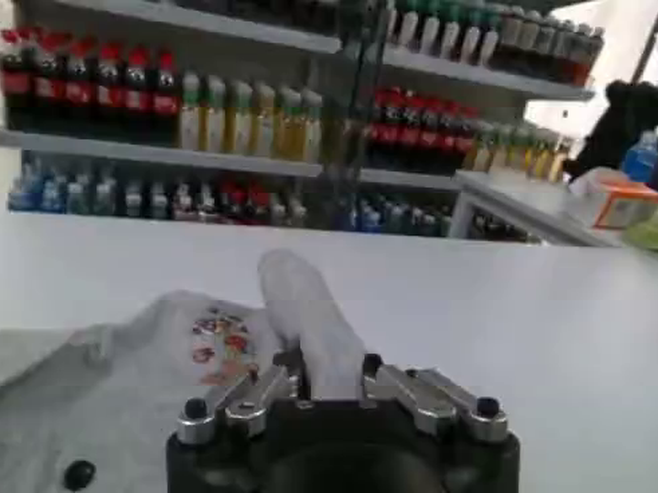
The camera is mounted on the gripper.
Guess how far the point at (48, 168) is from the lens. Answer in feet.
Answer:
4.3ft
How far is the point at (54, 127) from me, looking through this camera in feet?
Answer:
3.7ft
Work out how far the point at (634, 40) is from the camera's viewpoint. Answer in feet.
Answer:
7.4ft
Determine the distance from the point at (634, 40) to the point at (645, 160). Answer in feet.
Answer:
5.1ft
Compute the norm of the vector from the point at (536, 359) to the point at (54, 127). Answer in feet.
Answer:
4.0ft
